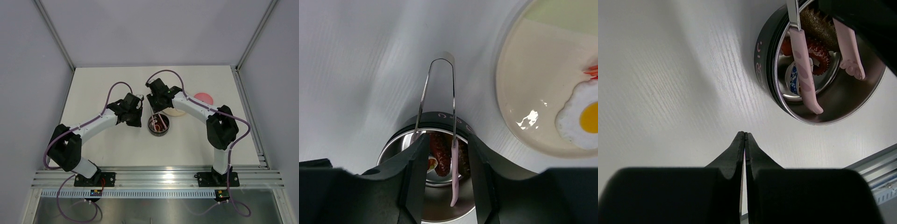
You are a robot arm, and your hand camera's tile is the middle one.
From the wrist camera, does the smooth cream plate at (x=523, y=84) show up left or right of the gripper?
right
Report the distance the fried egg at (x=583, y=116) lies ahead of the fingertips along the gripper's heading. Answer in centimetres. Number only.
5.4
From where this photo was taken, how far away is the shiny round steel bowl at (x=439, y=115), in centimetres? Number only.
20.9
